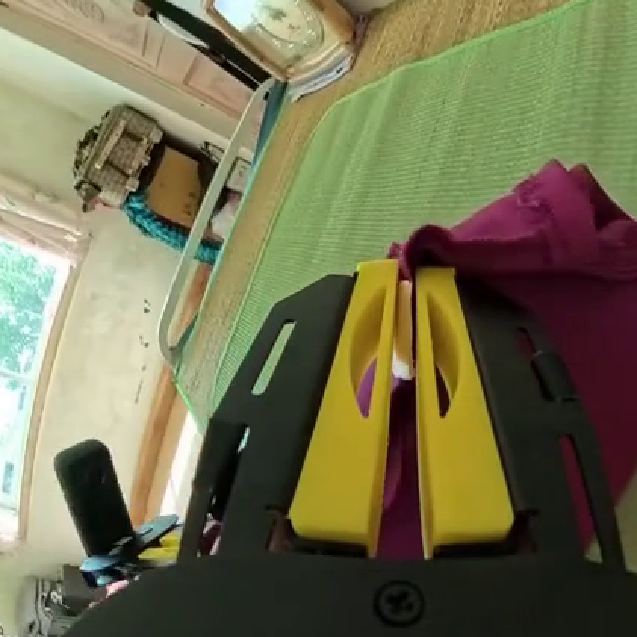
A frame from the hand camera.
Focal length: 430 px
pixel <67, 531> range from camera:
314.6 cm
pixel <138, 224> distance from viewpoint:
288.4 cm
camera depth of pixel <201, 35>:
113.4 cm
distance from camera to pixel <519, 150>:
37.2 cm
